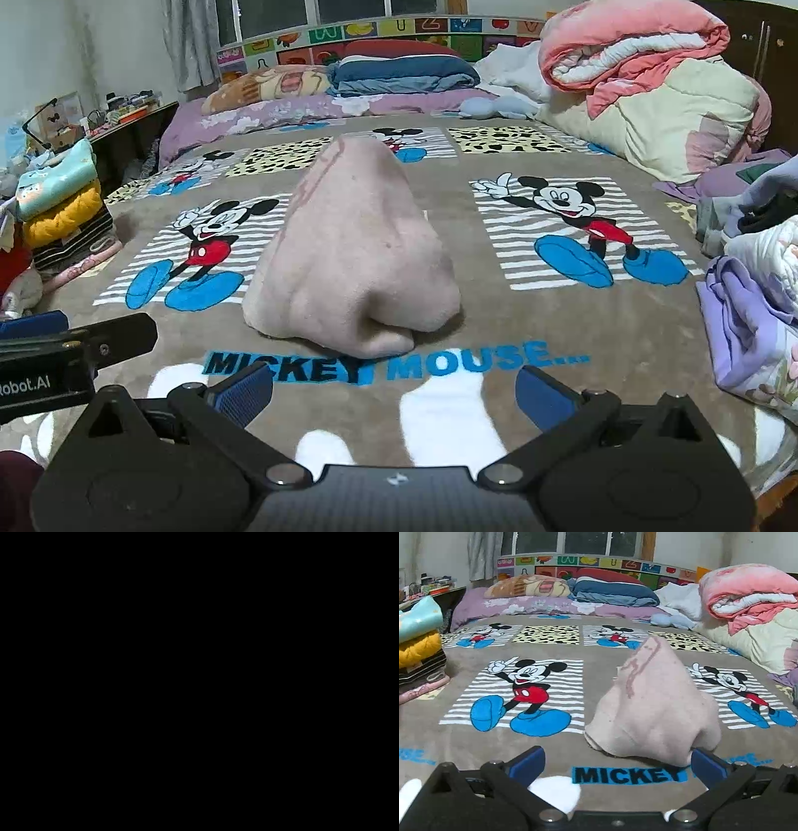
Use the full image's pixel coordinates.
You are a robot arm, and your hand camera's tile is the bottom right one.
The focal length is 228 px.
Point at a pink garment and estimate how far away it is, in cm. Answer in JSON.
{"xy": [657, 710], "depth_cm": 31.6}
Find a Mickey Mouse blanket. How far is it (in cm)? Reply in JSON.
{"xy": [525, 694], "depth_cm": 46.6}
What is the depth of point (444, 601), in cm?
141.4
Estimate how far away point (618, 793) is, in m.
0.285
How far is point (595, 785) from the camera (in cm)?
29.2
